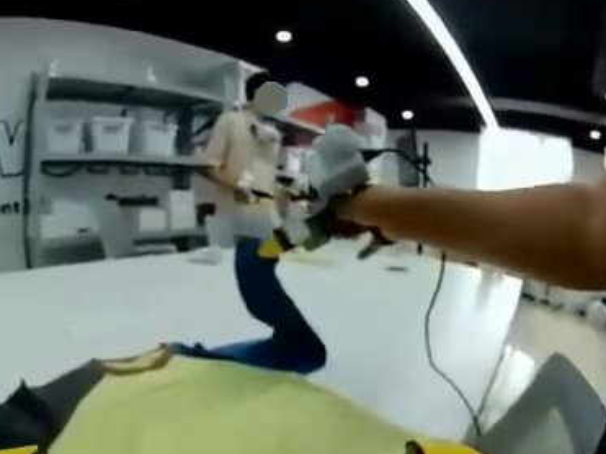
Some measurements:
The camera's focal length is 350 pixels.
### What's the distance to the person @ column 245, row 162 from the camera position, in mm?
approx. 1817 mm

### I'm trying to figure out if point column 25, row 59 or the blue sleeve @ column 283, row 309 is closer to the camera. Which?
the blue sleeve @ column 283, row 309

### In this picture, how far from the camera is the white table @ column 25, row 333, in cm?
approx. 44.2 cm

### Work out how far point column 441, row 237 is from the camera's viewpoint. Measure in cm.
approx. 34.6 cm

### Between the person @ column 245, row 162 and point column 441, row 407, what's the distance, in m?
approx. 1.600 m

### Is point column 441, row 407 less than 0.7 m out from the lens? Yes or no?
yes

